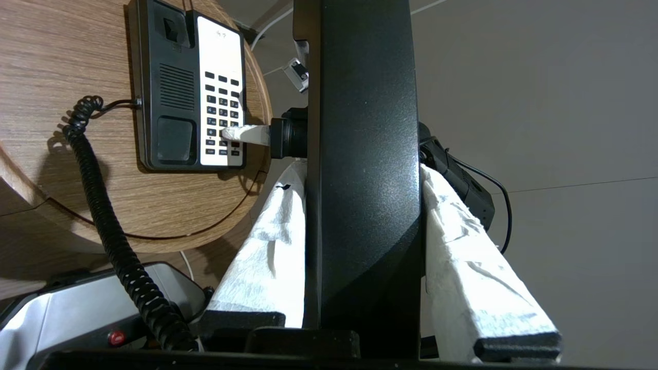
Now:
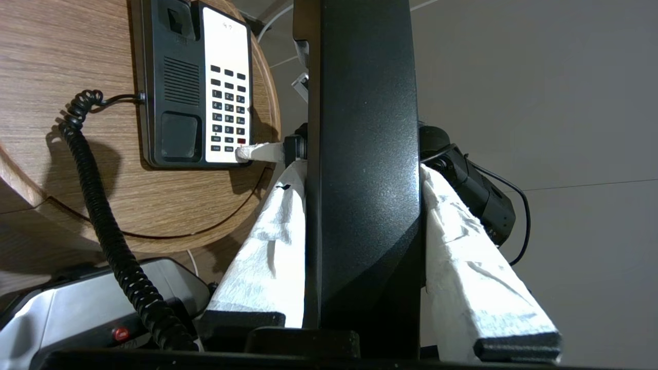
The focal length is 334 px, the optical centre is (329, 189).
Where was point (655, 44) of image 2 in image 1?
[632, 50]
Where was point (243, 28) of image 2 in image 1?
[237, 36]
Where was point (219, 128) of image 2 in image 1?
[213, 132]
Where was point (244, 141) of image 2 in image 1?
[238, 144]
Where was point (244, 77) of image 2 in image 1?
[238, 83]
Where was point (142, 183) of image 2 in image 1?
[139, 185]
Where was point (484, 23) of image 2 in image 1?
[470, 30]
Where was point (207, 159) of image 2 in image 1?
[202, 162]
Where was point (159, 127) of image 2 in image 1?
[155, 131]
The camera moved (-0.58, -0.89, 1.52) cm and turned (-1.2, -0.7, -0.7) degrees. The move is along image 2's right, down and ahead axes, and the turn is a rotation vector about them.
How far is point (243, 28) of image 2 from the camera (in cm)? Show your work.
In image 1: (237, 36)
Lens distortion: small
Corrected for the turn = (237, 36) rotated by (1.2, 0.7, 0.7) degrees = (242, 27)
Parallax in x = 242 - 243 = -1 px, too small to triangulate
Estimated depth ≈ 48.5 cm
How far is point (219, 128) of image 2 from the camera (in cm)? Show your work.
In image 1: (213, 132)
Lens distortion: small
Corrected for the turn = (213, 132) rotated by (1.2, 0.7, 0.7) degrees = (218, 124)
Parallax in y = 124 - 128 = -4 px, too small to triangulate
Estimated depth ≈ 45.0 cm
